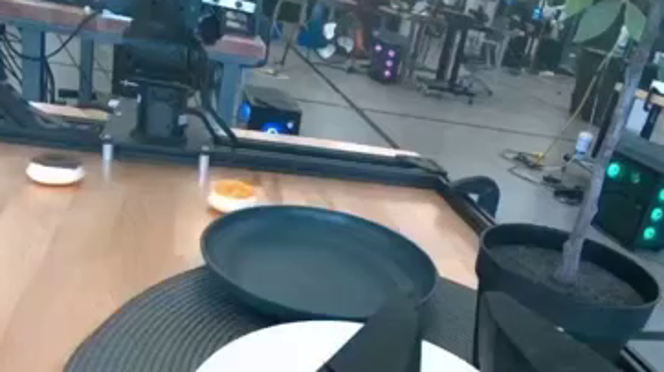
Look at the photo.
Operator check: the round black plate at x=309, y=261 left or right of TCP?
left
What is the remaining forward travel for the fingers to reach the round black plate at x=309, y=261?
38.9 cm
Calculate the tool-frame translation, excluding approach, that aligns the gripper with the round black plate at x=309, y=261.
left by 8.0 cm / down by 15.4 cm
